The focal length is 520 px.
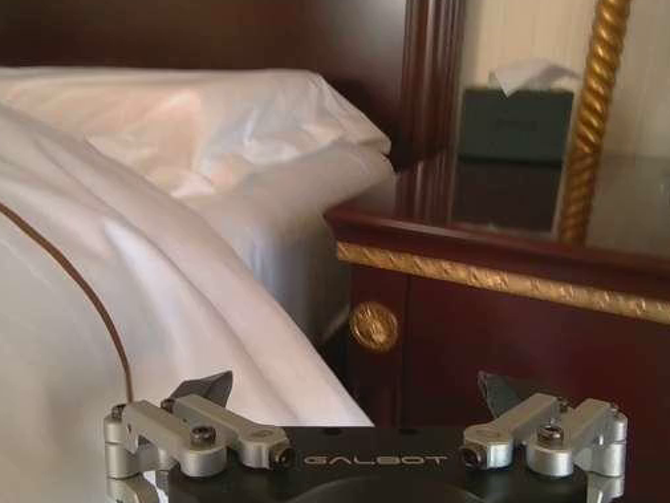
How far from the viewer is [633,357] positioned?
43.1cm

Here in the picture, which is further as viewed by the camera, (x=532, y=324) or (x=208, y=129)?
(x=208, y=129)

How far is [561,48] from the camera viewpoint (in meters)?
0.819

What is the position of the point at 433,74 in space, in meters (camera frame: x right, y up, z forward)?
(0.158, 0.284, 0.842)

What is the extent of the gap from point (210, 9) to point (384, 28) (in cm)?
34.5

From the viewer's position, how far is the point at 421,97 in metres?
0.865

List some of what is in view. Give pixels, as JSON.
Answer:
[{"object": "nightstand", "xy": [551, 297]}]

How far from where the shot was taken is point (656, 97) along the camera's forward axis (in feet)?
2.584

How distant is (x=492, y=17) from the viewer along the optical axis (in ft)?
2.787

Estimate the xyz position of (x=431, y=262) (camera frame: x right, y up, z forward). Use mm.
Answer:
(90, -10, 487)

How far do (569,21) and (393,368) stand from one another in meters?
0.619

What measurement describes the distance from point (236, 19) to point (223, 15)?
1.17 inches

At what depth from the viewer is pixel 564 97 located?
0.686m

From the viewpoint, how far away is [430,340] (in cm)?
51.4

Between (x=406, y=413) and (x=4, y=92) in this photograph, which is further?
(x=4, y=92)

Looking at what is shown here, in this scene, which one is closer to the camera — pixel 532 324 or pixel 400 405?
pixel 532 324

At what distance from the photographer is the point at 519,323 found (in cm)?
47.1

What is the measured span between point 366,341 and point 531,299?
6.84 inches
